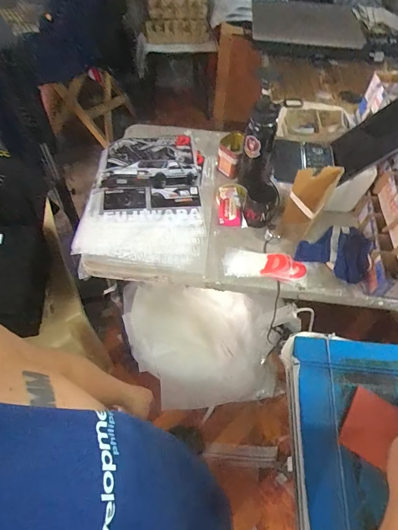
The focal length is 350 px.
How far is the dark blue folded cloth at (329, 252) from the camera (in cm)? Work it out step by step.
Edges: (294, 254), (369, 254)
Actual size ≈ 19.8 cm
Apparent size = 369 - 294 = 75 px
Depth = focal length · actual size / apparent size = 350 · 19.8 / 75 = 92.4 cm
